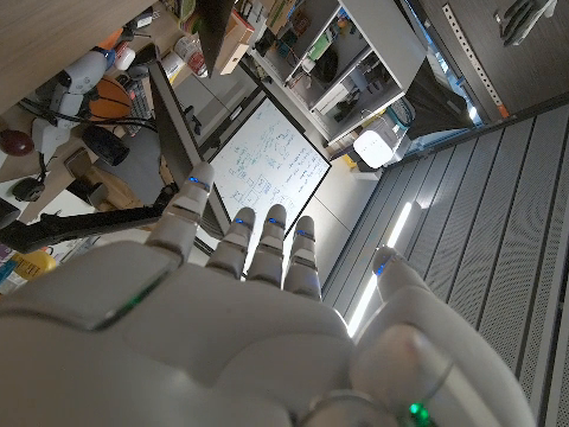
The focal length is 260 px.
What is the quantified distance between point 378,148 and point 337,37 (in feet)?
3.100

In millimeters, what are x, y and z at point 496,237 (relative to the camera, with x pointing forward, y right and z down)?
(1435, 1277, 135)

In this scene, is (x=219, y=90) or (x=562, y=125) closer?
(x=562, y=125)

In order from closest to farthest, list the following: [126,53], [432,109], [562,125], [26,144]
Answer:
[26,144] < [126,53] < [562,125] < [432,109]

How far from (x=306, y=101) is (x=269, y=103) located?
41.7cm

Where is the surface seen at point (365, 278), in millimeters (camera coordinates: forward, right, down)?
(2180, 708, 516)

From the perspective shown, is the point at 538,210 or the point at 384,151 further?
the point at 384,151

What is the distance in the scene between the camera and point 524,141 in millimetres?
1662

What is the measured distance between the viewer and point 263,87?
2.251 m

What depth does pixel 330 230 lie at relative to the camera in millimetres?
2698

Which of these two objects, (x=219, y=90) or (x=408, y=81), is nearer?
(x=408, y=81)

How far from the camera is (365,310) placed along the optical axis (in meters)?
1.798

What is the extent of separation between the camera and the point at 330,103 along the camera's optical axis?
2.353 meters

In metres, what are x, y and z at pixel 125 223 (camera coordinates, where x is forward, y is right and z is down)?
(0.749, -0.411, 0.026)

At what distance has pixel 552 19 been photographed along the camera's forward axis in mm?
1342

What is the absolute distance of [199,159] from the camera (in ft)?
1.920

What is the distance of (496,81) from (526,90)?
206 mm

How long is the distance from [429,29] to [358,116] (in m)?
0.727

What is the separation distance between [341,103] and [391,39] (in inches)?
28.98

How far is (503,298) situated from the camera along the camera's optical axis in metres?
1.220

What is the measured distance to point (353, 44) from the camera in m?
2.102

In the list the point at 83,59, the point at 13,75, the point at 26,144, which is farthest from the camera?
the point at 26,144

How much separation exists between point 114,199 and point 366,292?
5.459ft
